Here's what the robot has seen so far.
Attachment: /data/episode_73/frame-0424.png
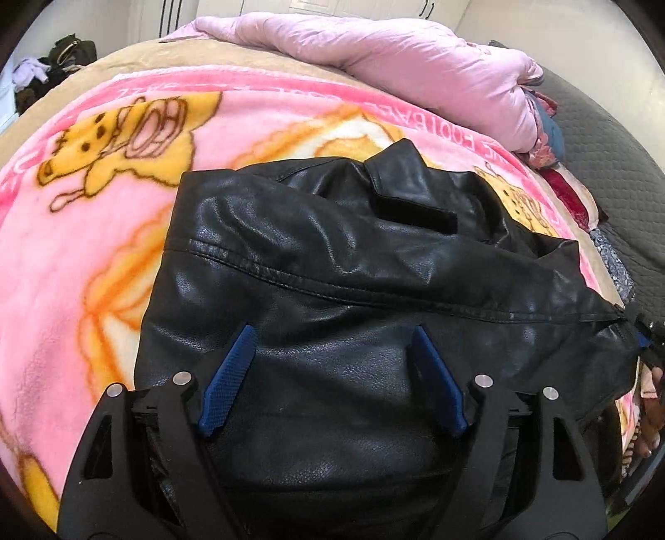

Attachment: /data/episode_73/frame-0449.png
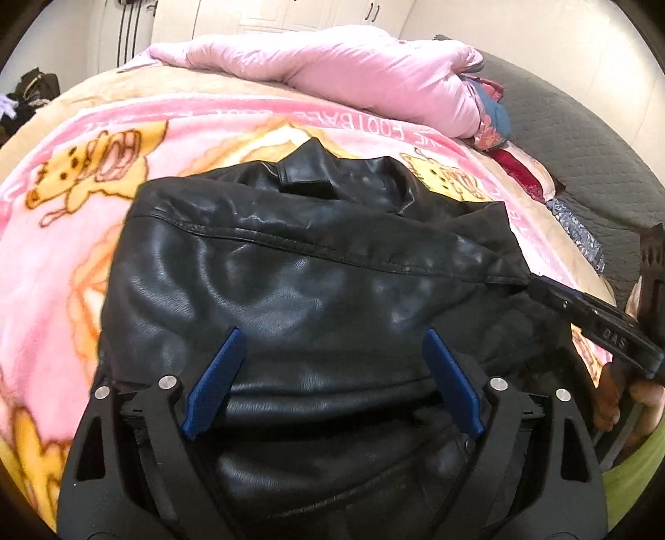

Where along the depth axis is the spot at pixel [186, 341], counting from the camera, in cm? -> 10.7 cm
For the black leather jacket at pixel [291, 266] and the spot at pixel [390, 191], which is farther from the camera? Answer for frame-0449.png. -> The spot at pixel [390, 191]
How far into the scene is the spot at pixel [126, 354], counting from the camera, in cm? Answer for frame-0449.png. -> 9.0 cm
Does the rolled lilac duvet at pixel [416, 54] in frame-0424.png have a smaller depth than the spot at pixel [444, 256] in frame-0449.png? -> No
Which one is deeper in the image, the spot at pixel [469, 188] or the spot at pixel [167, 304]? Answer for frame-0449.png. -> The spot at pixel [469, 188]
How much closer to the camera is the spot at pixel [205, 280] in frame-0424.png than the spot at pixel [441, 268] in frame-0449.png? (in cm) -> 9.0 cm
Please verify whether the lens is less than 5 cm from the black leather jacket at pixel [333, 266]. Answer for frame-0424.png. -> No
